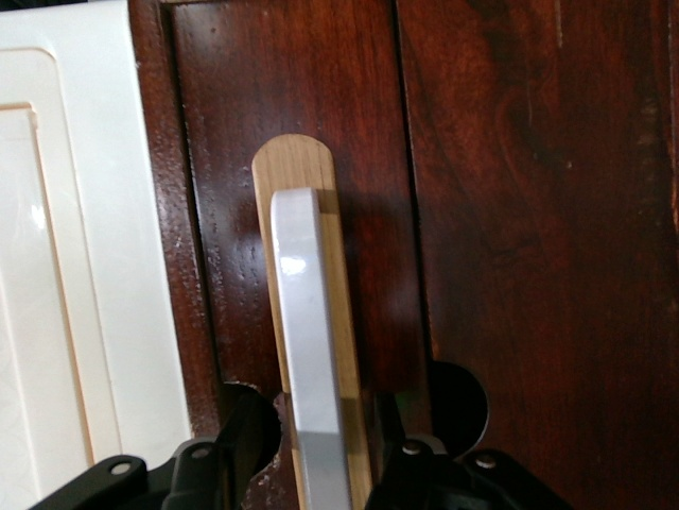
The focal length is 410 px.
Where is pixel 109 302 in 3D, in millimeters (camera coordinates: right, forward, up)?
(-89, 156, -16)

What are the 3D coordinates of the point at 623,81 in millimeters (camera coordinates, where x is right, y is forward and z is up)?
(101, 147, 64)

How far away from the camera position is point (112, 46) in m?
0.146

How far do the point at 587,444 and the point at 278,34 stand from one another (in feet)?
0.641

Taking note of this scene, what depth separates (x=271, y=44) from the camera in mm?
145

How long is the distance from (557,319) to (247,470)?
0.125 m

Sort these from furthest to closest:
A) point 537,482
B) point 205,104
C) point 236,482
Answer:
point 205,104, point 236,482, point 537,482

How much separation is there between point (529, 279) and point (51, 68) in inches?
7.53

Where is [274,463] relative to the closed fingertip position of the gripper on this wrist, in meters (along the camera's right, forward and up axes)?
(-0.015, 0.001, -0.029)

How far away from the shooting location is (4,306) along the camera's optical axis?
157 mm

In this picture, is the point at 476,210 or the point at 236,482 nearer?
the point at 236,482

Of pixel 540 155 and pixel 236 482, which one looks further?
pixel 540 155

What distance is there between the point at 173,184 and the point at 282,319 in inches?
2.70

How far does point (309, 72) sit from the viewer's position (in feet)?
0.480

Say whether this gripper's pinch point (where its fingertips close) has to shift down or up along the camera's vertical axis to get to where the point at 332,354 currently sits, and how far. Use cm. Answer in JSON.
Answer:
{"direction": "up", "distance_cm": 2.4}

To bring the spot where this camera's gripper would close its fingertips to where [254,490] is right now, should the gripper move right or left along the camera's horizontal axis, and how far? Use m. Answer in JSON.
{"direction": "left", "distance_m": 0.024}

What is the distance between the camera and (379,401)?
0.479 feet

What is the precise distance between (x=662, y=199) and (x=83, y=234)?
21.7 cm

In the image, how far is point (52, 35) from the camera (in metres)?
0.146

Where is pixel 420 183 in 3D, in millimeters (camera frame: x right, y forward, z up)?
(29, 150, 28)

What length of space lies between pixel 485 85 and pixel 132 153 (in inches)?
5.14

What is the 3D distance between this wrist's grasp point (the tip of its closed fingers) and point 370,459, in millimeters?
33

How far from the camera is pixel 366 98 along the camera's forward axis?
0.147 m

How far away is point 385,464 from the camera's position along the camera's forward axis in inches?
4.28

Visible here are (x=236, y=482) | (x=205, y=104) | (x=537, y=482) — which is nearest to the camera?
(x=537, y=482)

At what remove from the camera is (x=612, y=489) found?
6.50 inches
